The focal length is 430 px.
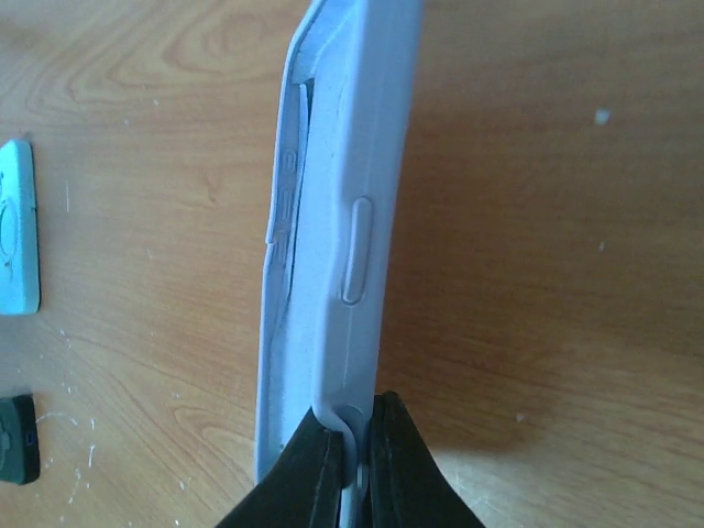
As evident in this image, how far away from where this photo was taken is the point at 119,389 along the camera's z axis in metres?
0.275

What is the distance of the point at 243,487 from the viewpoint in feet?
0.650

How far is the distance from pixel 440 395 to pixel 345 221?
0.282 feet

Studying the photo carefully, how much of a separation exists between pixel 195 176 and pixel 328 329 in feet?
0.576

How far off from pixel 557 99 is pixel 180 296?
195mm

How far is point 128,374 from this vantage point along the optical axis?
26.7 cm

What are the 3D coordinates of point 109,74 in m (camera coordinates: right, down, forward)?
(-0.158, -0.122, 0.277)

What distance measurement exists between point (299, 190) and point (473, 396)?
0.083 meters

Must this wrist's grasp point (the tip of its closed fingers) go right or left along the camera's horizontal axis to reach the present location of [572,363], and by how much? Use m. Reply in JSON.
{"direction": "right", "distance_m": 0.057}

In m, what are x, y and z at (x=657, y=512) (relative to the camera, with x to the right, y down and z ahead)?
(0.073, 0.060, 0.102)

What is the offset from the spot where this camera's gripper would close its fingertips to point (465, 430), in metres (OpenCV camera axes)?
(0.033, 0.019, 0.035)

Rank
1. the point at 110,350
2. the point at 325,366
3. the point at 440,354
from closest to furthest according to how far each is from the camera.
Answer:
1. the point at 325,366
2. the point at 440,354
3. the point at 110,350

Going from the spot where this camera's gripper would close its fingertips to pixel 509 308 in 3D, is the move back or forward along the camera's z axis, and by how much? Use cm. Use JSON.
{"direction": "forward", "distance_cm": 2.7}

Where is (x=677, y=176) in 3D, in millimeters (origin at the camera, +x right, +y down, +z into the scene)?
(75, -20, 98)

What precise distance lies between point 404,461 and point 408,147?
0.336 ft

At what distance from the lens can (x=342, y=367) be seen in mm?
70

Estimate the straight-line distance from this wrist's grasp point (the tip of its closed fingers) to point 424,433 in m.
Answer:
0.054

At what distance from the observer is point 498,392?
12.4cm

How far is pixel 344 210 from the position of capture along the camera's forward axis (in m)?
0.071

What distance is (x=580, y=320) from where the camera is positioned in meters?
0.111

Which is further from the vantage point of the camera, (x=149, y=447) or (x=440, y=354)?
(x=149, y=447)

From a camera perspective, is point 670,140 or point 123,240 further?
point 123,240

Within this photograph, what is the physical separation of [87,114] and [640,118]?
1.084ft

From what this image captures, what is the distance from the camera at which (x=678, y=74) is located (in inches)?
3.86

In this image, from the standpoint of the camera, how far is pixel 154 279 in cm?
24.5

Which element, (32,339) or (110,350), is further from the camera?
(32,339)

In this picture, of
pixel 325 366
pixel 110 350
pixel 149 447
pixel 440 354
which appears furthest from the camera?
pixel 110 350
